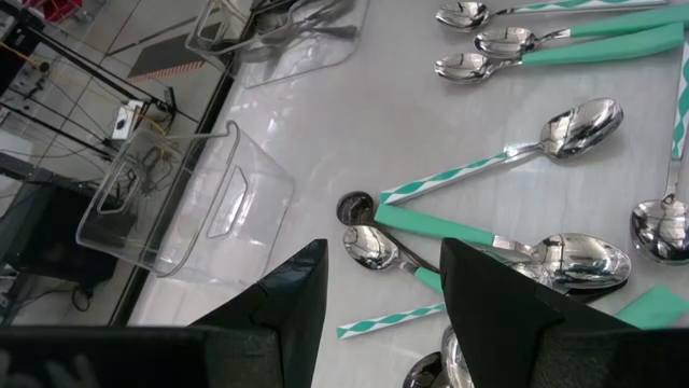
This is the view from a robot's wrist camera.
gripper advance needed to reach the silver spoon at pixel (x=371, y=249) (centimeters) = 18.2
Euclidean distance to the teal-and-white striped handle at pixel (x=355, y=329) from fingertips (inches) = 8.3
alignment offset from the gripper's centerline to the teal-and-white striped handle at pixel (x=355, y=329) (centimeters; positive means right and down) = -0.4, 15.2
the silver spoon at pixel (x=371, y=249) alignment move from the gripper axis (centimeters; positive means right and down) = 1.1, 9.6
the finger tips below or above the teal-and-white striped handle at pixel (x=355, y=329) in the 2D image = above
